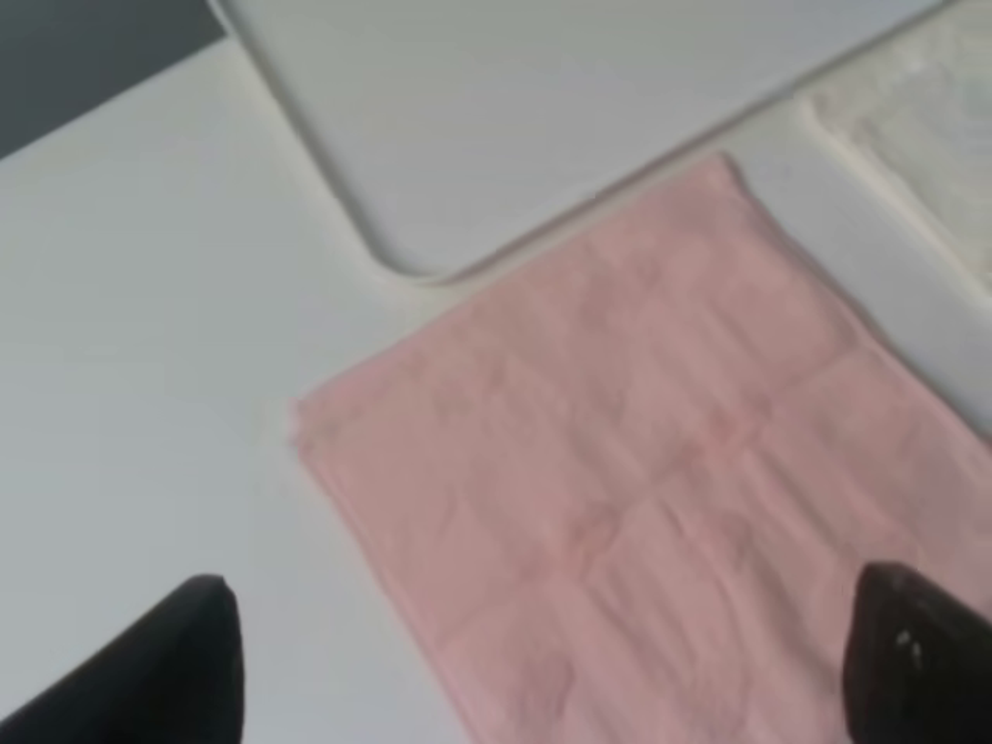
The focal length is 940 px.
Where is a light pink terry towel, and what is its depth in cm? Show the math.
Pixel: (617, 484)
Endpoints: (427, 658), (902, 367)
Span in pixels = √((902 − 427)² + (658 − 367)²) = 557 px
Physical span ≈ 24.0 cm
Distance = focal length × physical span ÷ span in pixels = 940 × 24.0 ÷ 557 = 40.5 cm
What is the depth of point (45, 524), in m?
0.425
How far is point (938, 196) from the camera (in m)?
0.450
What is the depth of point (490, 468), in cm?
41.5
